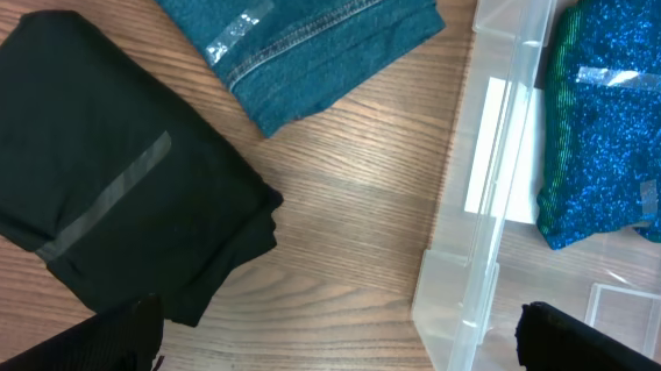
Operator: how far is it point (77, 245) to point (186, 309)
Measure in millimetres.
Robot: Around 91 mm.
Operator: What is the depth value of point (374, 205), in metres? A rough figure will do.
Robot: Somewhere near 0.34 m.
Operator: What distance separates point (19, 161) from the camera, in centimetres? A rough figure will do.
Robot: Maybe 27 cm.
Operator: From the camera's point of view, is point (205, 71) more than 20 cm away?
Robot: Yes.
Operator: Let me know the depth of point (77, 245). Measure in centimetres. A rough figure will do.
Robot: I'd estimate 28 cm.
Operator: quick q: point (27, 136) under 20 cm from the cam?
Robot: No.
